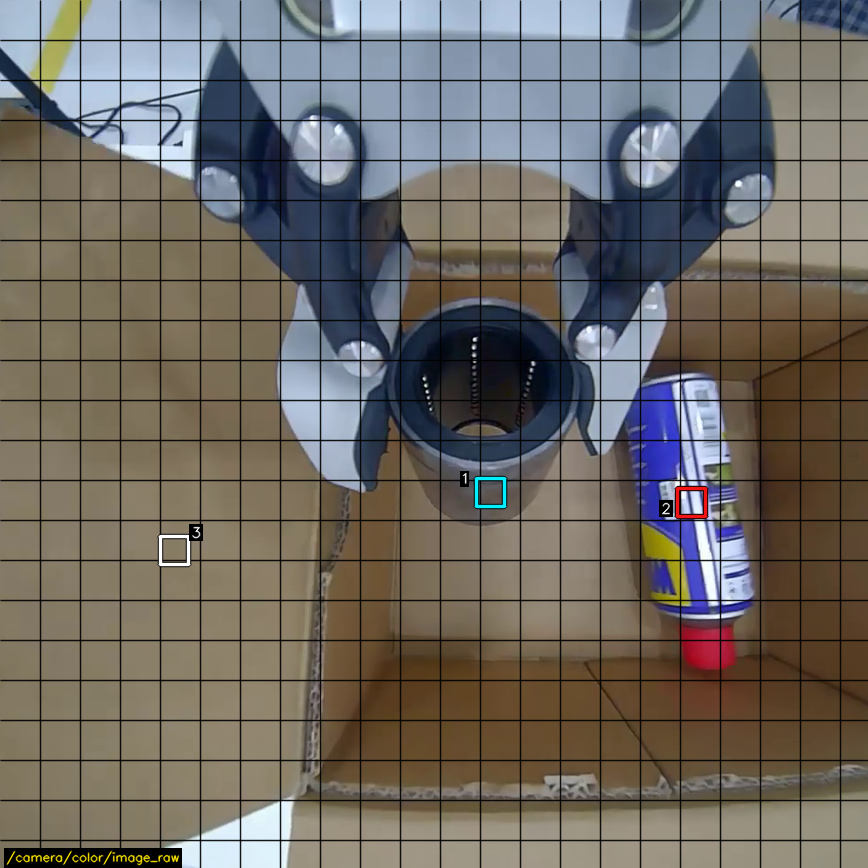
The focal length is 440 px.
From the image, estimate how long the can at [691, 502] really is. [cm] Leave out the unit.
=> 19.8
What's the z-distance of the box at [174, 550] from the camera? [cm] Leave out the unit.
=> 13.9
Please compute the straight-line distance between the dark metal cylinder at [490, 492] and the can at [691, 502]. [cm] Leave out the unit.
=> 20.3
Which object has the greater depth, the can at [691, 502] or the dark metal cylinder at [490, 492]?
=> can
